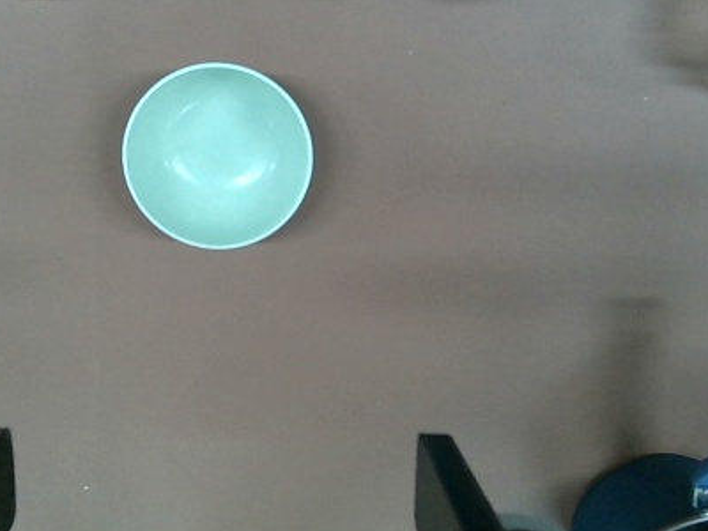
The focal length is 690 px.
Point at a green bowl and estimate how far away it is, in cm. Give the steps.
Position in the image: (216, 154)
Endpoints: (150, 88), (285, 223)
Size in pixels = √((285 − 150)² + (223 − 88)²) = 191 px
Real size ≈ 13.8 cm
Distance from the camera = focal length × real size ÷ size in pixels = 690 × 13.8 ÷ 191 = 49.9 cm
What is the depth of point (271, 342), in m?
0.586
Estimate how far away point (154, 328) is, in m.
0.582
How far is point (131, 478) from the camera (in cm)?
62.0
